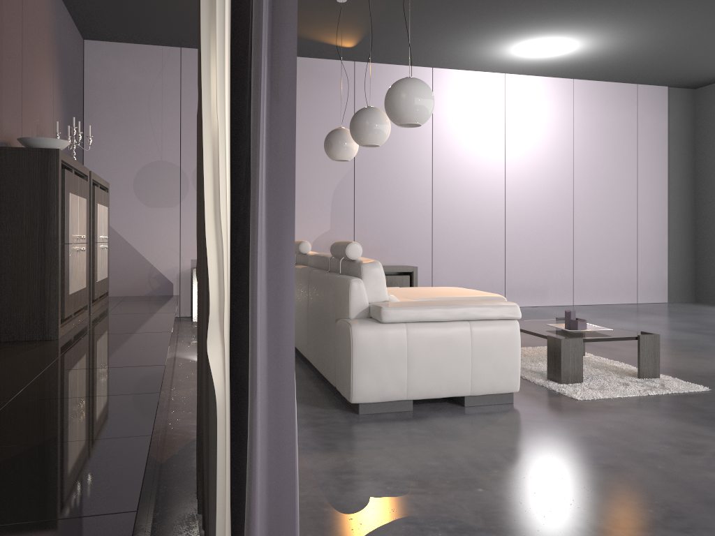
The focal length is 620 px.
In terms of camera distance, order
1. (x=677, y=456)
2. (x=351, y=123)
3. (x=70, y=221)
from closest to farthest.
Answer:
(x=677, y=456), (x=70, y=221), (x=351, y=123)

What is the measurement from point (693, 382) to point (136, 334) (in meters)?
3.38

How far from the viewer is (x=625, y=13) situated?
582 centimetres

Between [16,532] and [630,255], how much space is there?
8.43m

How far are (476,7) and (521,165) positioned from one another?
279 centimetres

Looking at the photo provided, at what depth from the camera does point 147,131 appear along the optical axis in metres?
6.78

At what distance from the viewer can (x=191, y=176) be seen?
6903 mm

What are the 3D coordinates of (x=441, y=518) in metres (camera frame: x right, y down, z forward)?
(0.26, 0.87, 1.92)

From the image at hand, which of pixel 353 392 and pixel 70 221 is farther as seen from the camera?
pixel 70 221

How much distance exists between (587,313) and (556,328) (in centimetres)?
342

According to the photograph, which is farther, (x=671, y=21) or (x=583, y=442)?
(x=671, y=21)

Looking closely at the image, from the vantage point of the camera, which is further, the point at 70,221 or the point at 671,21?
the point at 671,21

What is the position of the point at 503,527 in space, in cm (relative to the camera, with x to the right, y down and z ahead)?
(44, 87, 186)

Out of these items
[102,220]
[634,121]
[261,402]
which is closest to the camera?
[261,402]

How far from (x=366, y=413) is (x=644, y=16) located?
4908 mm

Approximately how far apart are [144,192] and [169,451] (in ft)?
15.5

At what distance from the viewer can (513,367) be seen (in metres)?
3.24

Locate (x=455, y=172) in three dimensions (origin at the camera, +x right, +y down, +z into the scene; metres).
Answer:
(1.23, -0.82, 7.74)

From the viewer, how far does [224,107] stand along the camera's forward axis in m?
1.03

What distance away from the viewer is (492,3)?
219 inches

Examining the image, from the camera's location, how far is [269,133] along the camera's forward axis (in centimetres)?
140

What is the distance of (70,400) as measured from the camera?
217cm

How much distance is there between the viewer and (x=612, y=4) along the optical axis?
5.60m
